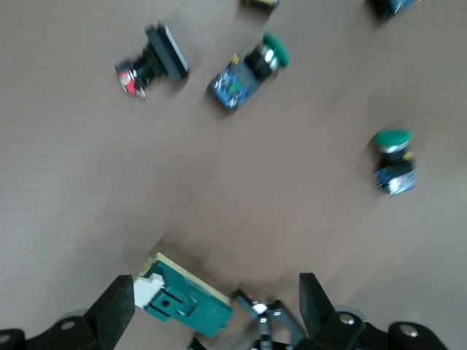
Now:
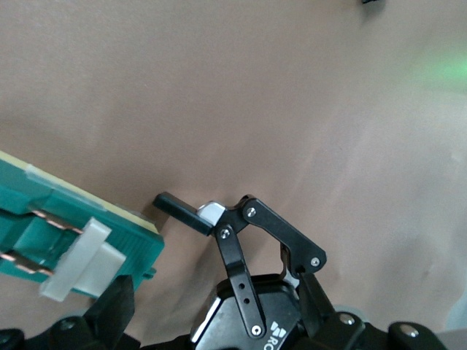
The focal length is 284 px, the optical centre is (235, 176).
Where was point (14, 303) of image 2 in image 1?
[164, 322]
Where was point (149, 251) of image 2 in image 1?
[226, 317]
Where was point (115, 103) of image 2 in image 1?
[223, 244]
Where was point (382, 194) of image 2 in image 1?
[383, 298]
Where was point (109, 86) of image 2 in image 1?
[222, 237]
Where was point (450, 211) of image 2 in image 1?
[456, 317]
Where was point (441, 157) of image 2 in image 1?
[446, 277]
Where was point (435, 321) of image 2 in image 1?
out of view
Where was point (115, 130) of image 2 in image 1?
[220, 255]
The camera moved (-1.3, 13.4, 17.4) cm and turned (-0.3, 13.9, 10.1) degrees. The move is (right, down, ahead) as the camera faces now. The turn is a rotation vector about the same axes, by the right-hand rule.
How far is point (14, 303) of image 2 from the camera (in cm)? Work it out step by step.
Match in image 1: (164, 322)
Lens distortion: small
With the camera's turn undone = (164, 322) rotated by (0.3, -13.9, -10.1) degrees = (115, 350)
Shift in x = 115 − 14 = 101 px
Pixels from centre = 115 − 235 = -120 px
Depth = (focal length × move right − pixels from centre × move ahead) ÷ shift = (284 × (-1.3) − (-120) × 17.4) ÷ 101 = (-369.2 − (-2088)) ÷ 101 = 1718.8 ÷ 101 = 17.0 cm
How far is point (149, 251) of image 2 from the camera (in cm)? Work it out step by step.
Match in image 1: (226, 317)
Lens distortion: small
With the camera's turn undone = (226, 317) rotated by (0.3, -13.9, -10.1) degrees = (182, 324)
Shift in y = 324 − 251 = 73 px
Pixels from centre = 324 − 176 = 148 px
Depth = (focal length × move down − pixels from centre × move ahead) ÷ shift = (284 × 13.4 − 148 × 17.4) ÷ 73 = (3805.6 − 2575.2) ÷ 73 = 1230.4 ÷ 73 = 16.9 cm
